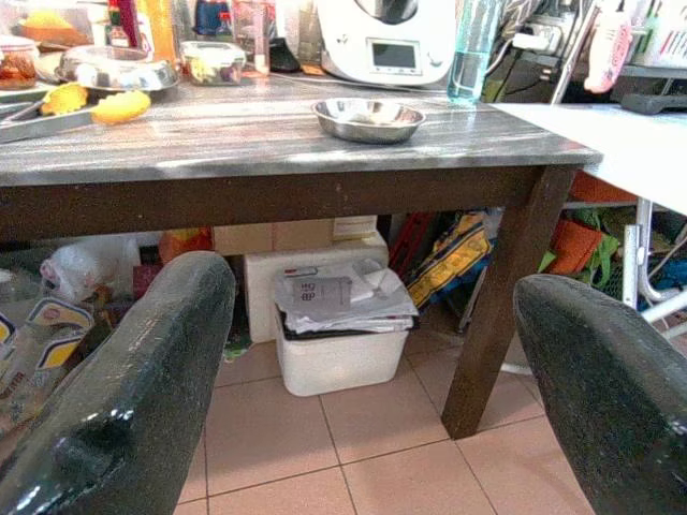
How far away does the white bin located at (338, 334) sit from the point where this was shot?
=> 98.9 cm
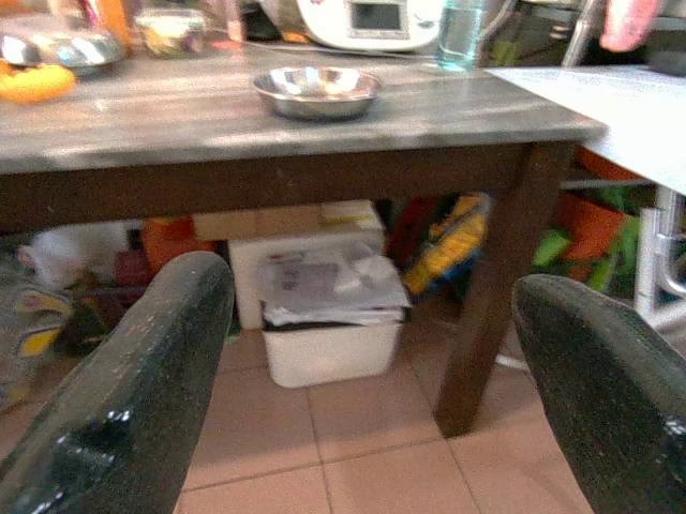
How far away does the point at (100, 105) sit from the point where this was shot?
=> 50.7 cm
